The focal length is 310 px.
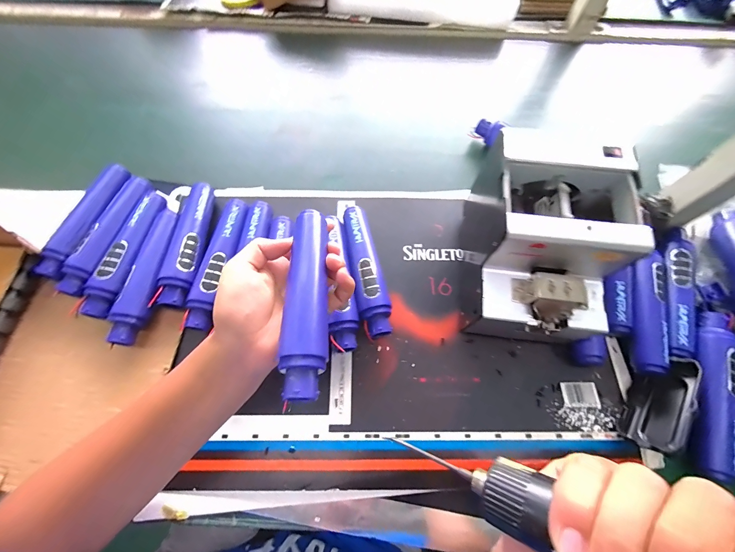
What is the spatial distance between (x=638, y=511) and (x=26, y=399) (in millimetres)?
539

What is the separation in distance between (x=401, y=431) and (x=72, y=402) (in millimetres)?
364

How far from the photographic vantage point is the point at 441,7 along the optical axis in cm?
61.2

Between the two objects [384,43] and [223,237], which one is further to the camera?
[384,43]

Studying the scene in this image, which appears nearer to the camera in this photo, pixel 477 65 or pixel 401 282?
pixel 401 282

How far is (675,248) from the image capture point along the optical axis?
0.39 metres

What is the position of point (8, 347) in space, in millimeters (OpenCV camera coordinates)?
(-417, 83, 362)

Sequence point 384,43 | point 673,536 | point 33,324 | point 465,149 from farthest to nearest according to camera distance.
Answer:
1. point 384,43
2. point 465,149
3. point 33,324
4. point 673,536

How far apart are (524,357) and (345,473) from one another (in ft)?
0.78

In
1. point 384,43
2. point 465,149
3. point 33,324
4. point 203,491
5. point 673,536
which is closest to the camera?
point 673,536

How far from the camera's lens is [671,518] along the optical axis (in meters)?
0.13

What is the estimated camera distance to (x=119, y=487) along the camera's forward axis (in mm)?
253

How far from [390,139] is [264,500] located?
523mm

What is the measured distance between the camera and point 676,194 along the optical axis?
0.38 meters

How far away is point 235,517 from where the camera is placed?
1.019ft

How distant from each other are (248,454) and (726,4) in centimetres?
110.5

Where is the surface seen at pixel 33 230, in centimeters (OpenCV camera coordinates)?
(-55.1, -7.4, 51.4)

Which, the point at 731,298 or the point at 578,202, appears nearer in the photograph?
the point at 578,202

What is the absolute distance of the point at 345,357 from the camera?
14.58 inches

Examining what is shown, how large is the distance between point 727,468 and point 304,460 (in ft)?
1.37

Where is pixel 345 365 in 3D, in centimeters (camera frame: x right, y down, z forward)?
(-2.6, 10.5, 36.7)

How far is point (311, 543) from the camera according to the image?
1.247 feet

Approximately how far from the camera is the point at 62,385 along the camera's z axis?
350 mm
